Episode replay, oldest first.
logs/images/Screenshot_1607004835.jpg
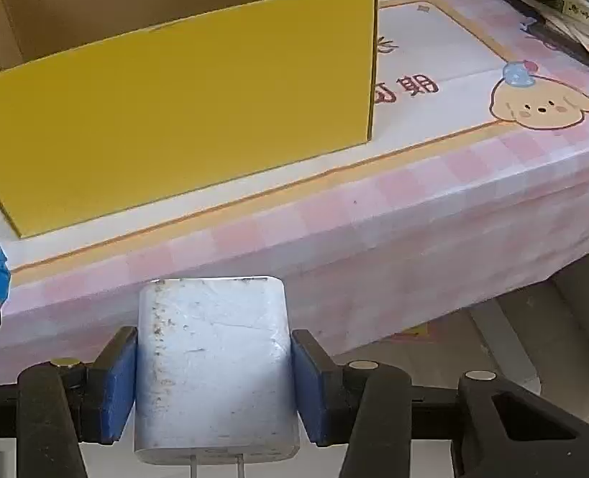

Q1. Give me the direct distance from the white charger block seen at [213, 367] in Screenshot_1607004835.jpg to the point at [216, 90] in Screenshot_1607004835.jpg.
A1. roughly 189mm

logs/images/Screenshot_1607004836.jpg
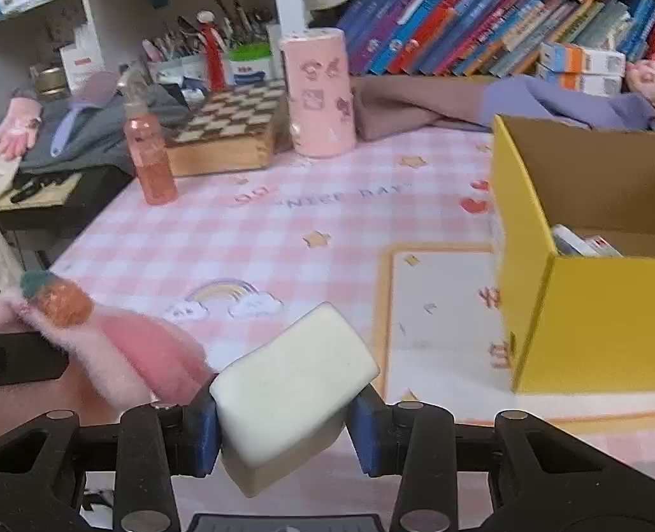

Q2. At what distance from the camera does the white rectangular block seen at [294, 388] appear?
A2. The white rectangular block seen at [294, 388] sits about 120mm away.

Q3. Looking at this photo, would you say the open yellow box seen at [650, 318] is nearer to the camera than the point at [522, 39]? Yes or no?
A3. Yes.

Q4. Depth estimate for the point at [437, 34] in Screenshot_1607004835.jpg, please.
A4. The camera is 447mm from the point at [437, 34] in Screenshot_1607004835.jpg.

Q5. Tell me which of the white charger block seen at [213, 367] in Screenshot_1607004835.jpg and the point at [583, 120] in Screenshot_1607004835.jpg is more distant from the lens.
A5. The point at [583, 120] in Screenshot_1607004835.jpg sits farther back.

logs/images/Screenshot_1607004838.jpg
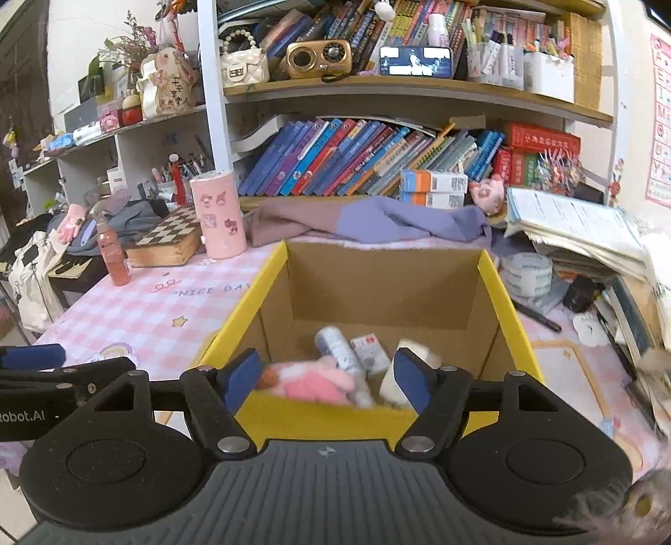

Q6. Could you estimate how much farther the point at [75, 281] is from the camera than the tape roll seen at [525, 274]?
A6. Just about 153mm.

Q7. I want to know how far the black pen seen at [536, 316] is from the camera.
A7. The depth is 374mm.

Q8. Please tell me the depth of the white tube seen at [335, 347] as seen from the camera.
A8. Maybe 323mm.

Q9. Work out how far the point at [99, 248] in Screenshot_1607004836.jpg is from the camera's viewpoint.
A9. Looks like 492mm.

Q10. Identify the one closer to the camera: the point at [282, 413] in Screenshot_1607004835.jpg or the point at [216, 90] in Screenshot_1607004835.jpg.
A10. That's the point at [282, 413] in Screenshot_1607004835.jpg.

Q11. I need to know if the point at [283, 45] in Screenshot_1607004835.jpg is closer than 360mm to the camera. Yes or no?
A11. Yes.

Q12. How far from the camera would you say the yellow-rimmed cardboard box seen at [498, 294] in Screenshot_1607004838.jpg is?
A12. 261mm.

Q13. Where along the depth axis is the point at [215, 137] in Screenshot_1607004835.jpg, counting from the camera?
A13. Depth: 301mm.

